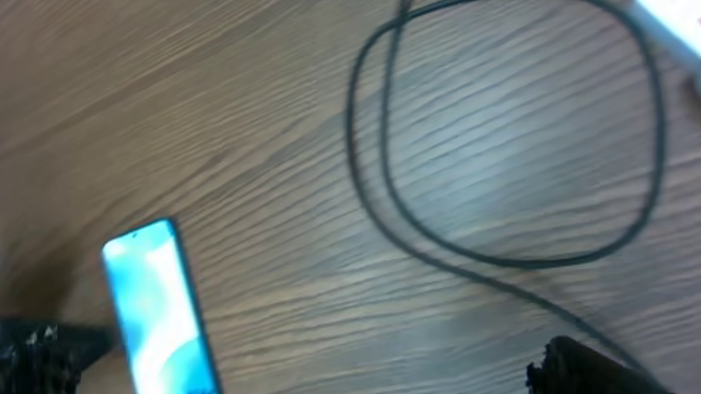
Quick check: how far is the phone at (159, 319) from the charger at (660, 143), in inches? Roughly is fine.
15 in

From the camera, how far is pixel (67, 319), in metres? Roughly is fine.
0.42 m

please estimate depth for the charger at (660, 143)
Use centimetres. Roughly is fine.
31 cm

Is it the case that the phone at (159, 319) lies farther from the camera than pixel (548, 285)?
yes

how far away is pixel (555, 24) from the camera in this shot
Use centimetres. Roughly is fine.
33 cm

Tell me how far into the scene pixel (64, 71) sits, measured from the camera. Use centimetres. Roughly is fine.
43 cm

